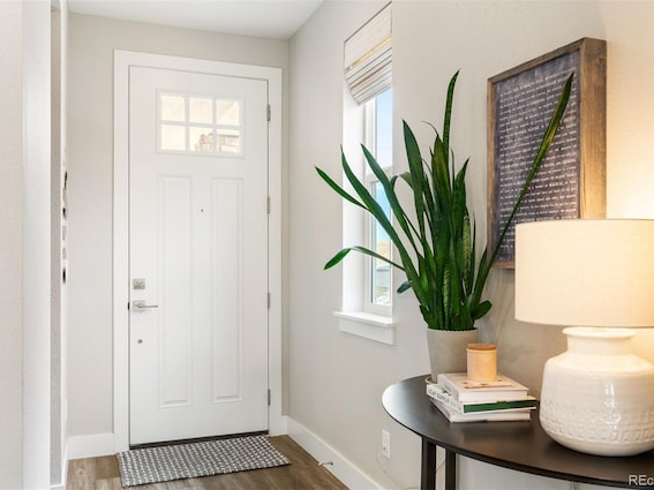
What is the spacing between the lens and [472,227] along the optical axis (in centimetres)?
207

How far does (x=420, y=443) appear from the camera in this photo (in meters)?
2.44

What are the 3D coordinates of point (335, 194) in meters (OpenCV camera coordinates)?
(0.04, -0.27, 3.35)

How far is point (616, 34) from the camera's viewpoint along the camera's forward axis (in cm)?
153

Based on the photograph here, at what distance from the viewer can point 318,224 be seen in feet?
11.7

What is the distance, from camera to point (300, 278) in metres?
3.88

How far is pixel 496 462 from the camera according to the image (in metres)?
1.26

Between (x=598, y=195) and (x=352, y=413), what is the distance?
1.93m

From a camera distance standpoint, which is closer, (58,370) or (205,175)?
(58,370)

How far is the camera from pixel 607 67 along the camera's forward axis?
5.10ft

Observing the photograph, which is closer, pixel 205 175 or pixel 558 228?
pixel 558 228

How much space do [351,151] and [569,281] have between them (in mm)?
2042

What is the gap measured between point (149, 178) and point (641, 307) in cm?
311

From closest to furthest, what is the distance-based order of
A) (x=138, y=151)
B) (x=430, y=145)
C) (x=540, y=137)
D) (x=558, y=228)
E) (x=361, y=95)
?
1. (x=558, y=228)
2. (x=540, y=137)
3. (x=430, y=145)
4. (x=361, y=95)
5. (x=138, y=151)

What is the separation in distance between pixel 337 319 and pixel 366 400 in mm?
487

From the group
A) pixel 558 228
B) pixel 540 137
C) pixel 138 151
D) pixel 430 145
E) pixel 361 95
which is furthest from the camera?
pixel 138 151

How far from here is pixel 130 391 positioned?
3750 mm

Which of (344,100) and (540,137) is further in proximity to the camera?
(344,100)

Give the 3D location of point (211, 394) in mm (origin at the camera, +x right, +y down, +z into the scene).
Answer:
(-707, 919, 3927)

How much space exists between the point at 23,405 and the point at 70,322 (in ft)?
8.13

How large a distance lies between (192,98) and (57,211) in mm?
1413

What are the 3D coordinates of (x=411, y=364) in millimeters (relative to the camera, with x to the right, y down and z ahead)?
(335, 478, 2541)

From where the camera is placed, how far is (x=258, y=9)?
3573 millimetres
